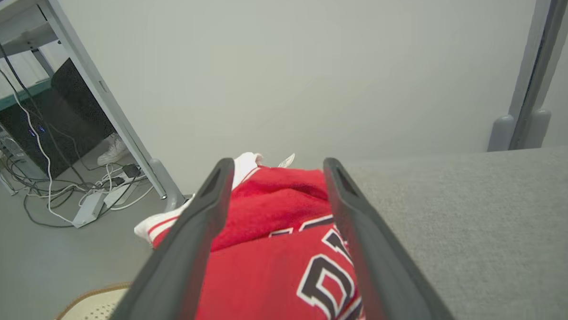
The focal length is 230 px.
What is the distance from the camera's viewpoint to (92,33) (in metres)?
0.534

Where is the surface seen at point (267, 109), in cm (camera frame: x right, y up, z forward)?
(-4.3, 13.0, 59.0)

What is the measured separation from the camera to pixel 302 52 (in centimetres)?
49.5

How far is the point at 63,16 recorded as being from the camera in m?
0.516

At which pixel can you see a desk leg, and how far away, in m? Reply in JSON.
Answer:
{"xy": [110, 108], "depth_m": 0.654}

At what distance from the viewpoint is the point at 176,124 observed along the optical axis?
2.169 feet

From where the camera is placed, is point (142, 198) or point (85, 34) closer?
point (85, 34)

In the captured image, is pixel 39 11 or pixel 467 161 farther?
pixel 39 11

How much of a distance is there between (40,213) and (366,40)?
1693 millimetres

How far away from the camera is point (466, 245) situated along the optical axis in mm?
189

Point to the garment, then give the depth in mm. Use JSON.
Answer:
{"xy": [272, 260], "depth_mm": 132}

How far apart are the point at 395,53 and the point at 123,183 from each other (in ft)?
4.177

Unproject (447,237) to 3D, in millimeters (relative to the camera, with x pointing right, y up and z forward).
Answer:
(142, -67, 199)

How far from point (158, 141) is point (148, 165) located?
0.195 m

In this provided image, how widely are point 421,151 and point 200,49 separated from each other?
60.0cm

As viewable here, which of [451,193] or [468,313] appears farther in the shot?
[451,193]

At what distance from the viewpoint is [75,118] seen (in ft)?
4.190

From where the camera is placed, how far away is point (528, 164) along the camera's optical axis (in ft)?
0.812

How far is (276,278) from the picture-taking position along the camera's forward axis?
120 millimetres

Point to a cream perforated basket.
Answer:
(91, 308)
